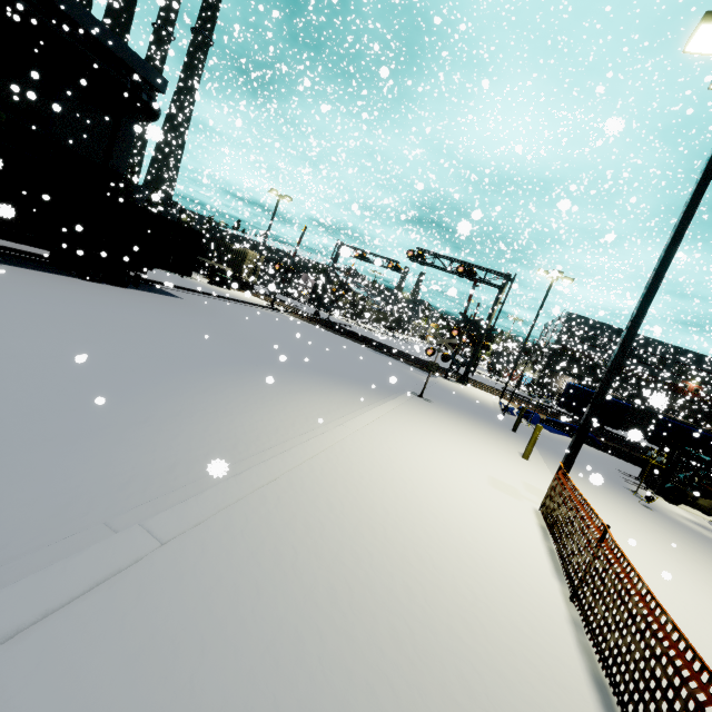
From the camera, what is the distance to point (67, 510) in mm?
3471

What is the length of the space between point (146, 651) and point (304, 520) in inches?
80.3

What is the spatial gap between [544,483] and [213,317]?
1486 cm

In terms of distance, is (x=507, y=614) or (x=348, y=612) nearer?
(x=348, y=612)

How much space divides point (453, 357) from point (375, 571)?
76.9ft

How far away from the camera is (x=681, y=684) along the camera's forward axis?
2650 millimetres

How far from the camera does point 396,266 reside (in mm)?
37938

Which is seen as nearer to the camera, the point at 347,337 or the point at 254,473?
the point at 254,473

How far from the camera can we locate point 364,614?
322cm

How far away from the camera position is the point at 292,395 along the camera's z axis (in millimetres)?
9664

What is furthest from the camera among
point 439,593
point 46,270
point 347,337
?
point 347,337

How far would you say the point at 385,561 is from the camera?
4031 millimetres

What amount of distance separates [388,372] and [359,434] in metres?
13.2

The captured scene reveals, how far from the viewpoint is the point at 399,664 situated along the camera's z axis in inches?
113

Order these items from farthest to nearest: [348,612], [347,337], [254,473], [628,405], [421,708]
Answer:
[347,337]
[628,405]
[254,473]
[348,612]
[421,708]

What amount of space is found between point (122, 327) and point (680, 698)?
12.0m

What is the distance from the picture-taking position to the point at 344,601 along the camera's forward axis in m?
3.28

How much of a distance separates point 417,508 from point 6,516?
4.79 metres

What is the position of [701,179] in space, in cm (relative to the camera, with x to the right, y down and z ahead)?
(654, -334, 674)

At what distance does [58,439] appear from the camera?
442 centimetres

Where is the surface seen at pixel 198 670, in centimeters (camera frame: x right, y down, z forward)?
(-102, 204, 231)

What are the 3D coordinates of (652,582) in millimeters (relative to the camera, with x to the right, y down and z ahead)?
(5371, 4101, 6449)

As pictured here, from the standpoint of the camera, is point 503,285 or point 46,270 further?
point 503,285
